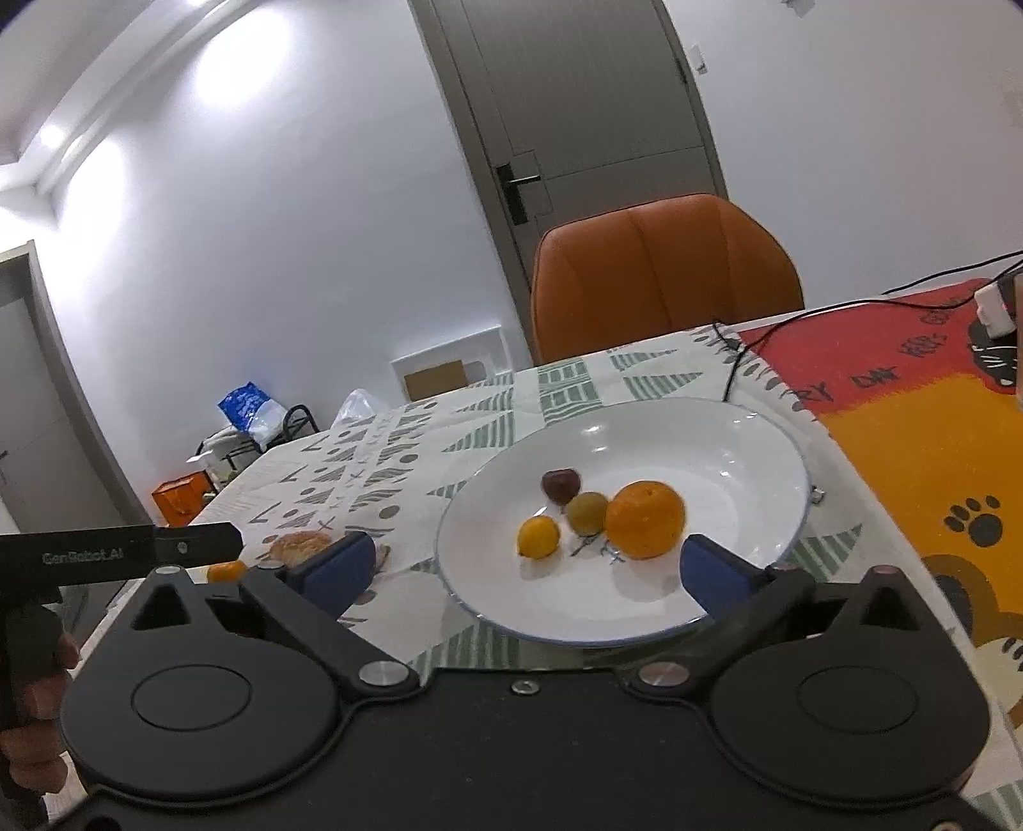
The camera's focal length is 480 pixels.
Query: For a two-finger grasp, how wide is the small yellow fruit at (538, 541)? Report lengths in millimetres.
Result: About 23 millimetres, judging by the image.
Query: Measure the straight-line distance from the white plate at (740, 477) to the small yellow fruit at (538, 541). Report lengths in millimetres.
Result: Around 122 millimetres, point to point.
